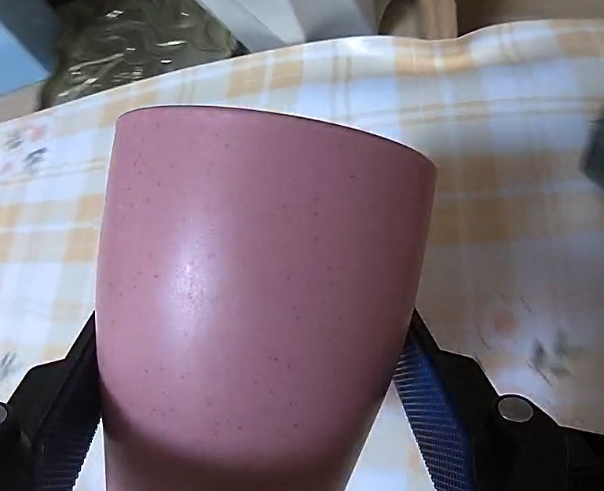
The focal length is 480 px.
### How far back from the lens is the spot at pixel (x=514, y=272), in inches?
Its depth is about 8.4 inches.

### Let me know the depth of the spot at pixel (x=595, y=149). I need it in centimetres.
Maybe 18.8 centimetres.

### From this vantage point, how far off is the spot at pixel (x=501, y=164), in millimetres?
About 234 millimetres from the camera.

